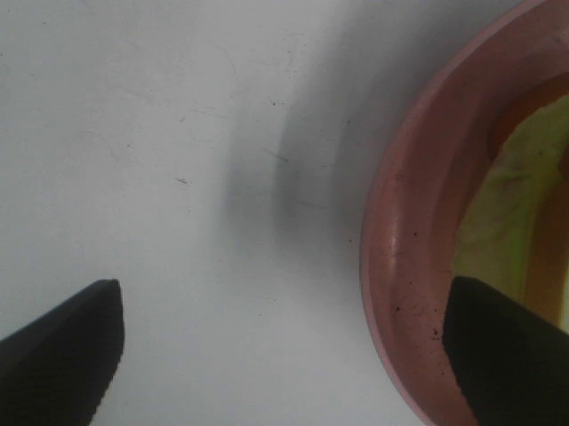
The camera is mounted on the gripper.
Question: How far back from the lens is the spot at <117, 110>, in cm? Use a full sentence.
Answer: In camera coordinates, the spot at <117, 110> has a depth of 18.7 cm.

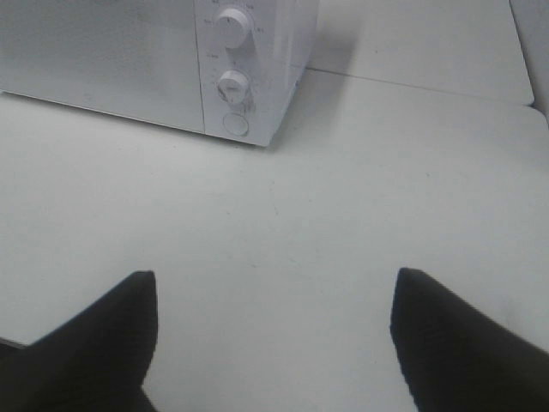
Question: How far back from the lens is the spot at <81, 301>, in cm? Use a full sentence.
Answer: In camera coordinates, the spot at <81, 301> has a depth of 43.1 cm.

